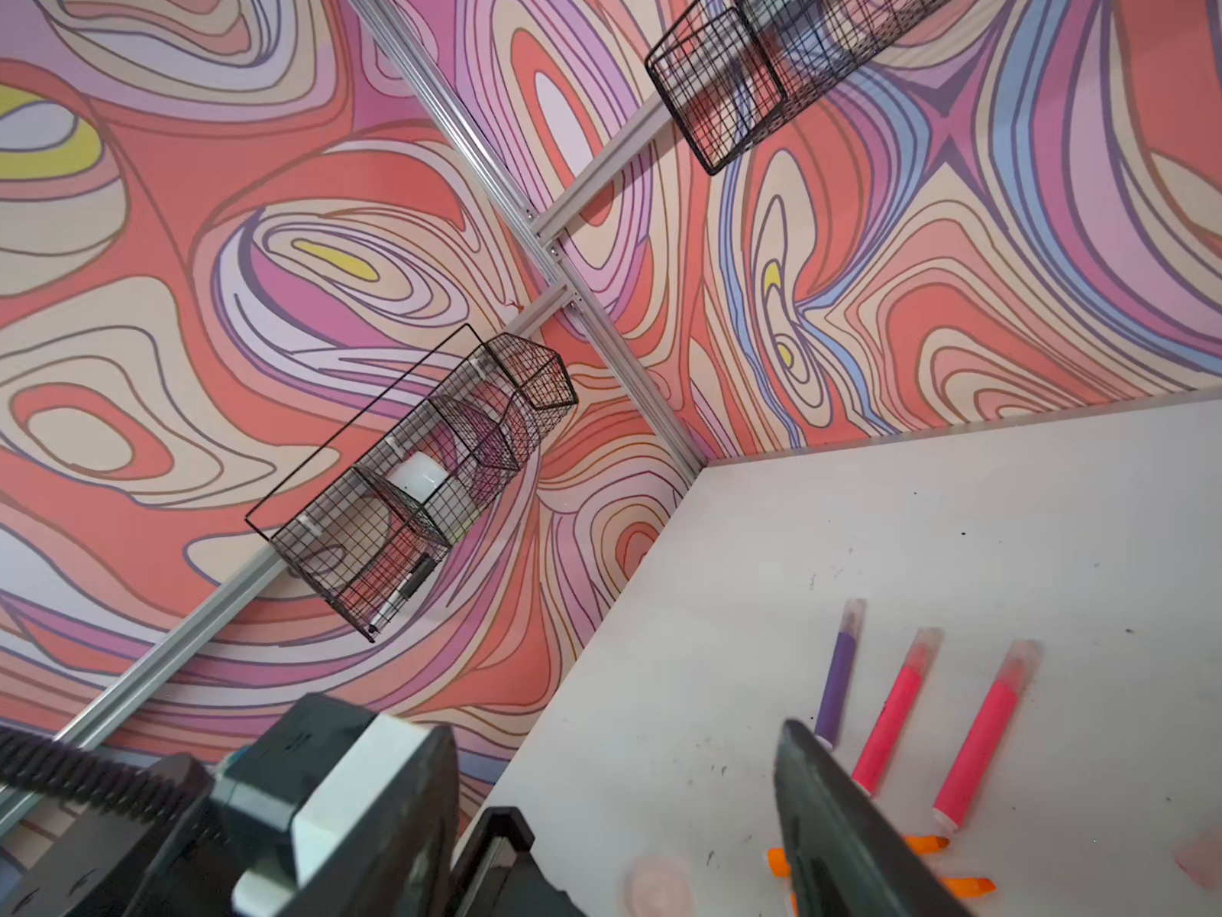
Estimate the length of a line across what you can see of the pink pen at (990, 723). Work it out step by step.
Actual span ≈ 13.8 cm
Edges: (942, 825), (1030, 641)
Span in pixels = √((1030 - 942)² + (825 - 641)²) = 204 px
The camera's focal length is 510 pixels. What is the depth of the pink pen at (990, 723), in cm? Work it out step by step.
Distance from the camera = focal length · actual span / span in pixels = 510 · 13.8 / 204 = 34.5 cm
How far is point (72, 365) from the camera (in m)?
0.522
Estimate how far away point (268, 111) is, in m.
0.642
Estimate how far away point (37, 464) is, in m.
0.501
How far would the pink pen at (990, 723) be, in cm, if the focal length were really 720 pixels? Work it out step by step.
Distance from the camera = focal length · actual span / span in pixels = 720 · 13.8 / 204 = 48.7 cm
